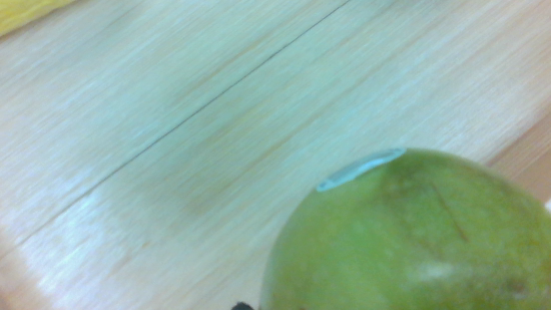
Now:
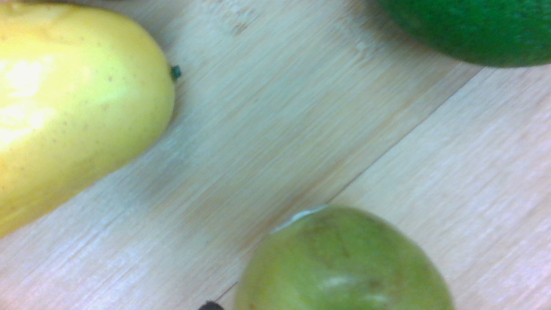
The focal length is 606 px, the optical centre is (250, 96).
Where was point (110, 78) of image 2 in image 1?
out of view
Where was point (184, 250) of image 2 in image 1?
[121, 99]
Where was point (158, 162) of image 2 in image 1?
[103, 16]
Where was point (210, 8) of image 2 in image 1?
out of view
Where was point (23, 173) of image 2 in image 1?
out of view
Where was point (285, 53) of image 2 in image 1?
out of view
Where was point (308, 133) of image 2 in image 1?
[242, 6]
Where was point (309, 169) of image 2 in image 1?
[240, 37]
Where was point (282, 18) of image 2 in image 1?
out of view
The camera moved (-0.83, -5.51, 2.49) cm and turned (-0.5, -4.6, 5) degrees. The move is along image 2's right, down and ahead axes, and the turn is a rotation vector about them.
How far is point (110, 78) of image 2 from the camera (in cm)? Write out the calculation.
In image 1: out of view, so can't triangulate
Estimated depth ~ 17.8 cm
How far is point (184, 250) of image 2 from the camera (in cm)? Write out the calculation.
In image 1: (121, 99)
Lens distortion: small
Without the rotation = (121, 99) rotated by (0.5, 4.6, -5) degrees = (172, 103)
Parallax in y = 103 - 250 = -147 px
Pixels from centre = 103 - 96 = 7 px
Depth = (focal length * move down - pixels from centre * move ahead) / parallax = (606 * (-5.51) - 7 * 2.49) / (-147) = (-3339.06 - 17.43) / (-147) = -3356.49 / (-147) = 22.8 cm
